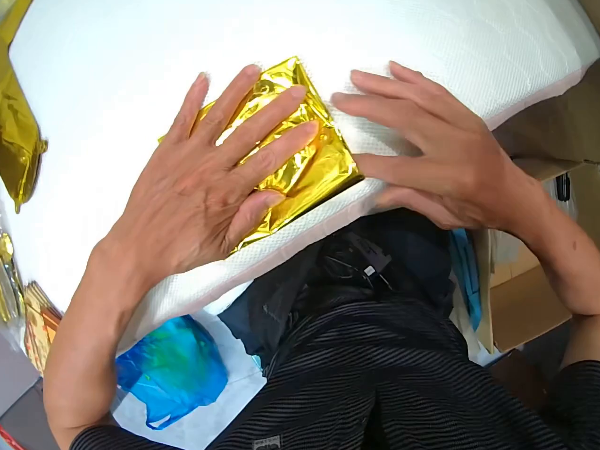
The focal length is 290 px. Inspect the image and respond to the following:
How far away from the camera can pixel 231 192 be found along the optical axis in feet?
0.69

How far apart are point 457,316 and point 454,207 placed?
43.7 centimetres

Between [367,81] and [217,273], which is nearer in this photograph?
[367,81]

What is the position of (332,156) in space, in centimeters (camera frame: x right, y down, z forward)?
(2.4, -5.1, 21.1)

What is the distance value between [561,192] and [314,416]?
0.89 m

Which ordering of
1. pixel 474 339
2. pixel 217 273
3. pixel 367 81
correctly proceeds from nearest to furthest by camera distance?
pixel 367 81
pixel 217 273
pixel 474 339

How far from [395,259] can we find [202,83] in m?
0.34

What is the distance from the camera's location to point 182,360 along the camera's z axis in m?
0.91

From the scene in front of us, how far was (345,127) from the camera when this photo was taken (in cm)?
22.0

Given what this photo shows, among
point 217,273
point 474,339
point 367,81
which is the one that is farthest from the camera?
point 474,339

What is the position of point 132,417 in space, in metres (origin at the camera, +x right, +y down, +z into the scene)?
(-0.925, 1.020, 1.126)

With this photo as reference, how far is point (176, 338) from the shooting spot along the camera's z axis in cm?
92.9

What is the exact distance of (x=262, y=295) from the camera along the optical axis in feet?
1.44

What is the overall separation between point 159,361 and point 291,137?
100.7 cm

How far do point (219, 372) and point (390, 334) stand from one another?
0.92 metres

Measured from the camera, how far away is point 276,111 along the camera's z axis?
0.21m

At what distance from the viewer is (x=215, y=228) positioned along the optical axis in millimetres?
207

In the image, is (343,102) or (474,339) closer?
(343,102)

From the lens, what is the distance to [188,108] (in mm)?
212

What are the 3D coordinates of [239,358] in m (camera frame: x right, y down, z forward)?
(-0.244, 0.533, 1.068)

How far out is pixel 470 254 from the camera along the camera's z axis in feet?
1.79

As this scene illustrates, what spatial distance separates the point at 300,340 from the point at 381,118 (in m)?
0.28
